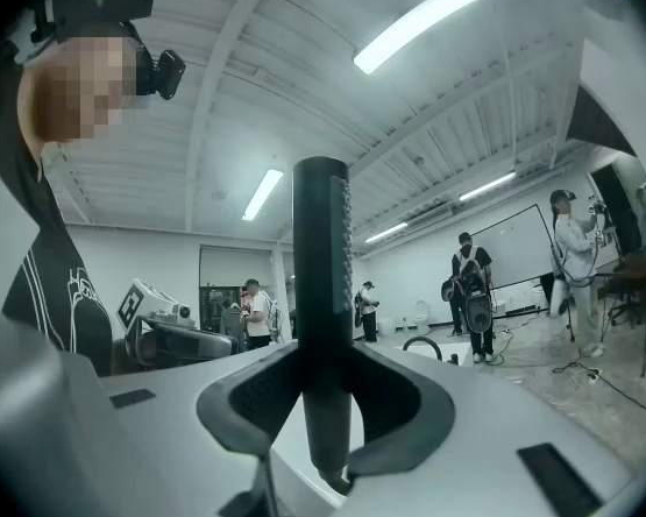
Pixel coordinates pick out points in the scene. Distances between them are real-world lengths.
Q: How far would I have to move to get from point x=286, y=312 to point x=397, y=238 in a straight line?
A: distance from point x=286, y=312 to point x=397, y=238 is roughly 3.43 m
Q: From point x=285, y=174, how far is point x=411, y=297?
A: The distance from point x=285, y=174 to point x=411, y=297 is 4.28 m.
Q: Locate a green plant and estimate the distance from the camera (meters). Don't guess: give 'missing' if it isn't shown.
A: missing
Q: Point to the wand. Don't guess: give 'missing' if it isn't shown.
A: x=319, y=296
